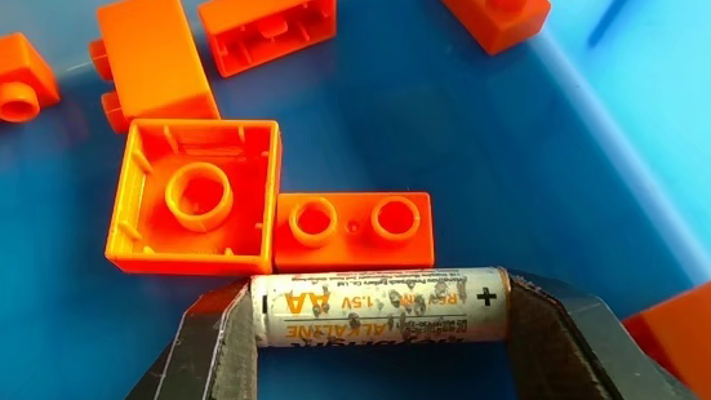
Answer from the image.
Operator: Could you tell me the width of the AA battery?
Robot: Maybe 0.013 m.
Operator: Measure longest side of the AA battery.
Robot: 0.047 m or so.
